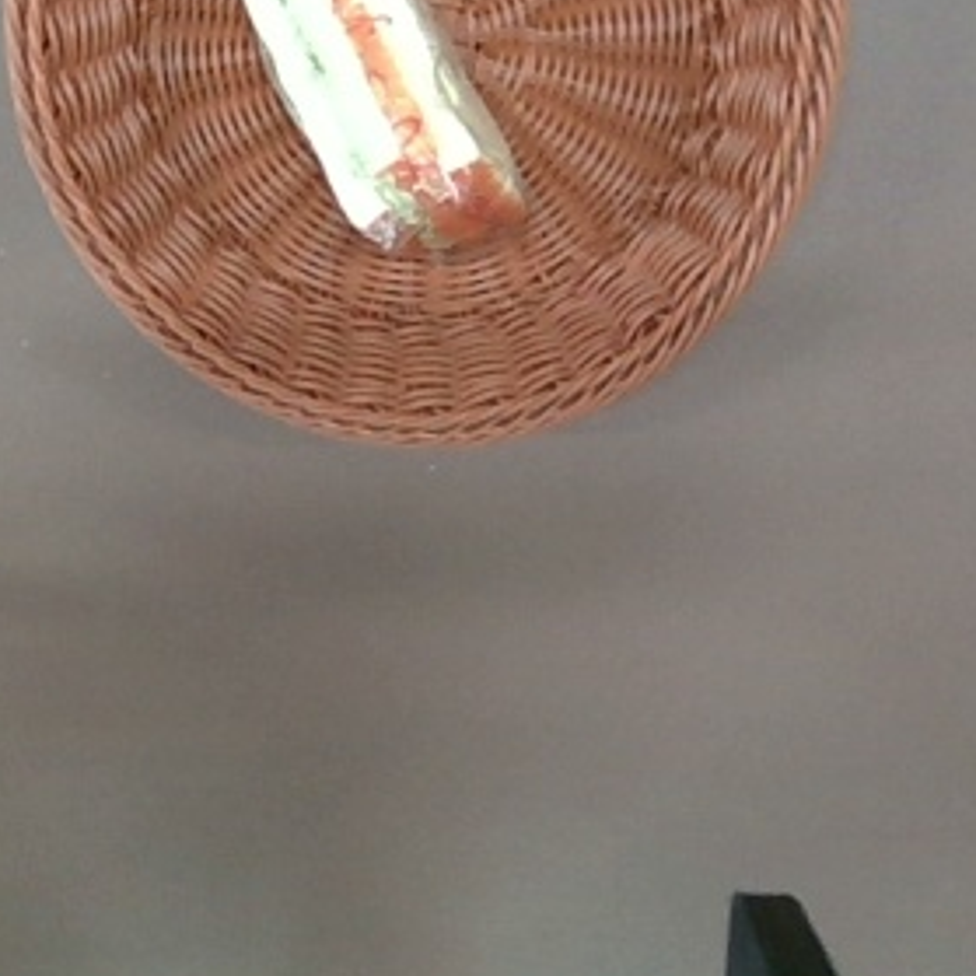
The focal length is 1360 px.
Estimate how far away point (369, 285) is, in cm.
54.4
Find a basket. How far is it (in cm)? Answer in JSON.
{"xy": [673, 152], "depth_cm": 52.1}
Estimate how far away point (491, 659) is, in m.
0.610
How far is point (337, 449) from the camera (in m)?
0.579
